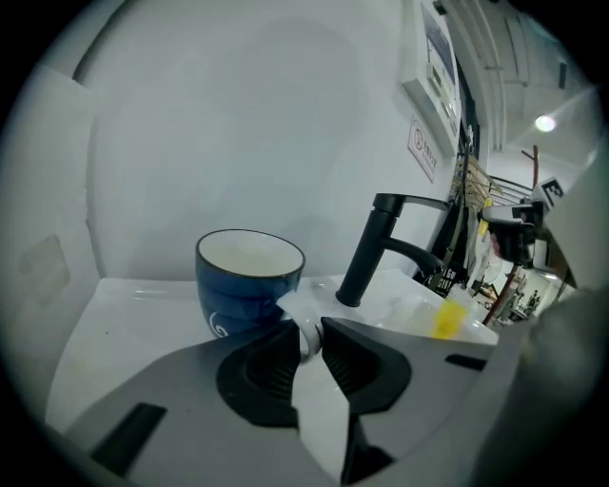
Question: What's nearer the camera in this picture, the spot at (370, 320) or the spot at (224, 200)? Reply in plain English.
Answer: Closer: the spot at (224, 200)

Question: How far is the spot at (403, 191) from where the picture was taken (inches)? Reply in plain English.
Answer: Around 14.0 inches.

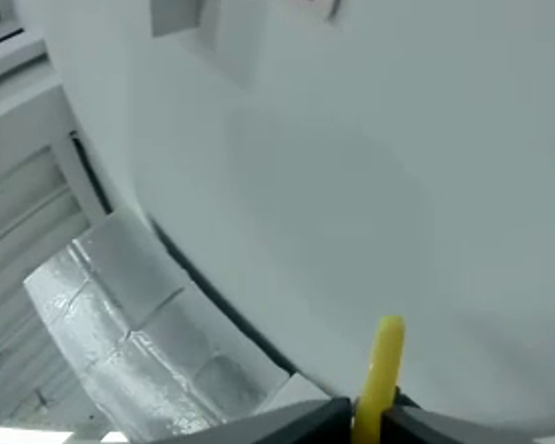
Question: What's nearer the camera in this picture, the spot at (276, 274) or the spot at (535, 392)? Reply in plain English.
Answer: Closer: the spot at (535, 392)

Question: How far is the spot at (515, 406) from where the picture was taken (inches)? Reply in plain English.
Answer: Around 8.0 inches.

